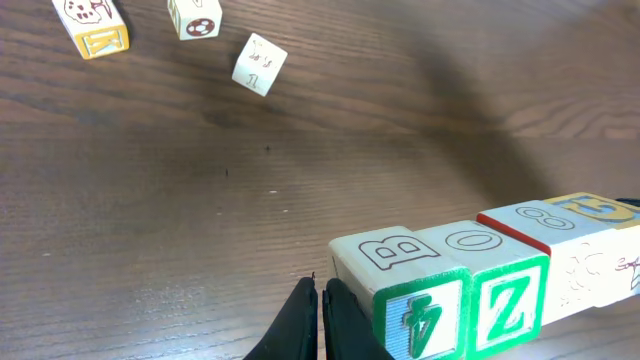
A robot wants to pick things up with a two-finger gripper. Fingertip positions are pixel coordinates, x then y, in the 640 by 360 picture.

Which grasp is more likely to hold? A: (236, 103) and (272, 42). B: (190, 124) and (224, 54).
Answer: A

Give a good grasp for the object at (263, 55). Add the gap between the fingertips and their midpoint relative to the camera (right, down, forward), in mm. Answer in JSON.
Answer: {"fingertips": [[226, 54], [284, 88]], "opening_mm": 52, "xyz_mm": [-54, -88, 263]}

